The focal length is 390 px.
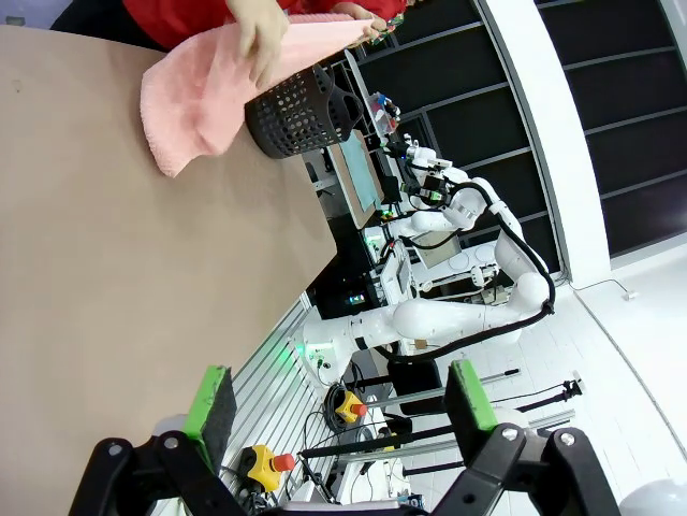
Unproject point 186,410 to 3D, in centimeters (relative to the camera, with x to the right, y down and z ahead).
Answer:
(-21.2, 19.7, 47.3)

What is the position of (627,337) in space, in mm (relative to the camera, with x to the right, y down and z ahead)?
(2316, 594, 2542)

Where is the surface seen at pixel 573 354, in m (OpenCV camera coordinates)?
(1.860, 0.726, 2.706)

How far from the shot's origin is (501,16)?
3.251 m

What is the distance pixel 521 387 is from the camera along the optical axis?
266.3 centimetres

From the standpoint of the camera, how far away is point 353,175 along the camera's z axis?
2183mm

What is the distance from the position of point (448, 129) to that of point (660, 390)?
11.002 ft

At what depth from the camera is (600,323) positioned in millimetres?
2854

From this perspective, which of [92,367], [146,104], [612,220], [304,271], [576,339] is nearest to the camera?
[92,367]

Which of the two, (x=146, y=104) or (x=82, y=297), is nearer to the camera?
(x=82, y=297)

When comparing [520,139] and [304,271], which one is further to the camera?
[520,139]

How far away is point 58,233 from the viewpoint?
14.10 inches

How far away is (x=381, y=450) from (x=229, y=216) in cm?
85.8

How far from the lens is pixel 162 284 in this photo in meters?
0.506

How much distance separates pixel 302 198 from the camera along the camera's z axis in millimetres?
1106

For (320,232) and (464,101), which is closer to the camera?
(320,232)

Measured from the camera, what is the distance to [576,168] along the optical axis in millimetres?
3523

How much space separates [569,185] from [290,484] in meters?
3.974

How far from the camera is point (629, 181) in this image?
11.212 feet

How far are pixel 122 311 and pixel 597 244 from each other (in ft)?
14.638

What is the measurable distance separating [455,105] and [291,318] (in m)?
3.678

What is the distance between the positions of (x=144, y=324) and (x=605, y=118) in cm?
449.4

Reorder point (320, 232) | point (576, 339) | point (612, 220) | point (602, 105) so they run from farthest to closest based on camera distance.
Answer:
point (612, 220), point (602, 105), point (576, 339), point (320, 232)
